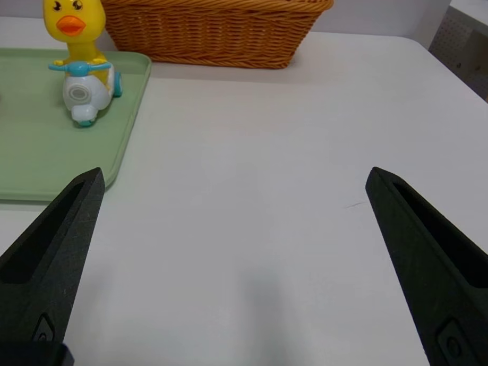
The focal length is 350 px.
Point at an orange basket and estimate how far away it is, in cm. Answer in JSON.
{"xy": [245, 33], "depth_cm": 40.5}
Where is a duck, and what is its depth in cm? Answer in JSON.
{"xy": [73, 16], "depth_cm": 28.0}
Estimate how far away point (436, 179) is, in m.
0.295
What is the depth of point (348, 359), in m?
0.182
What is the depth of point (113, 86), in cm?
33.6
